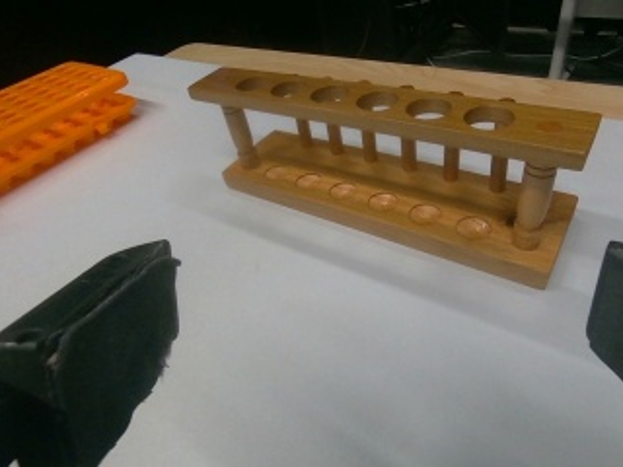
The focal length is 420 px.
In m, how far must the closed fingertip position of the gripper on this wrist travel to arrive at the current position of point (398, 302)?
0.13

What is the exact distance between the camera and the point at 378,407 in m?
0.19

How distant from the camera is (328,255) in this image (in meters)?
0.27

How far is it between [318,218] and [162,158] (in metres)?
0.19

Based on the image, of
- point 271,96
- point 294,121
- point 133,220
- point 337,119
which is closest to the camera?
point 337,119

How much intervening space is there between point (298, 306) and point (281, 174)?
0.12m

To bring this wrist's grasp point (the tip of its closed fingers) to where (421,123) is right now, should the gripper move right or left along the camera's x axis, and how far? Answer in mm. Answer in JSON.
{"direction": "right", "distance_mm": 37}

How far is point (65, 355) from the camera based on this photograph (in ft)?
0.20

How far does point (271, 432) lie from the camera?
19.4cm

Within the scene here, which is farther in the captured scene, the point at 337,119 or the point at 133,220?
the point at 133,220

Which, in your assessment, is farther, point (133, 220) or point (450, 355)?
point (133, 220)

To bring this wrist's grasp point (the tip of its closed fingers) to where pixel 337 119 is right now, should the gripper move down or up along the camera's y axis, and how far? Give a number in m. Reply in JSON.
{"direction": "up", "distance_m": 0.068}

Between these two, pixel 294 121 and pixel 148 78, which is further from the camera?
pixel 148 78

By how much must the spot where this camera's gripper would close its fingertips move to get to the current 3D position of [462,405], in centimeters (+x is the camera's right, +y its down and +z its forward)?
(5.1, 7.0, 7.2)

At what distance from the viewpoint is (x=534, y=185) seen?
19.3 cm

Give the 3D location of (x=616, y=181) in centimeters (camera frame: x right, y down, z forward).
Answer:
(19.9, -3.4, 26.2)

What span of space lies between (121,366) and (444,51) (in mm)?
2156

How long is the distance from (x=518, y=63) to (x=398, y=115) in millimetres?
1858

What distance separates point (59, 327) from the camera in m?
0.06

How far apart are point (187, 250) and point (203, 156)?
12.1 cm

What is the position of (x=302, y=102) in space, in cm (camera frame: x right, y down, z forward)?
(-0.5, -7.4, 23.9)

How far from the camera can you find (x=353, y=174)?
0.30m

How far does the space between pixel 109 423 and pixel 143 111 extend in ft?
1.57

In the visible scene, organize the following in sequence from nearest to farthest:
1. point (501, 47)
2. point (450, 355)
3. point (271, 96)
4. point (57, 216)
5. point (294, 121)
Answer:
1. point (450, 355)
2. point (271, 96)
3. point (57, 216)
4. point (294, 121)
5. point (501, 47)

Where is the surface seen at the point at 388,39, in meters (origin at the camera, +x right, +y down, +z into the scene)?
(0.287, -0.719, 1.550)

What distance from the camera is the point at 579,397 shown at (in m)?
0.17

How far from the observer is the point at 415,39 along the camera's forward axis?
1.77 m
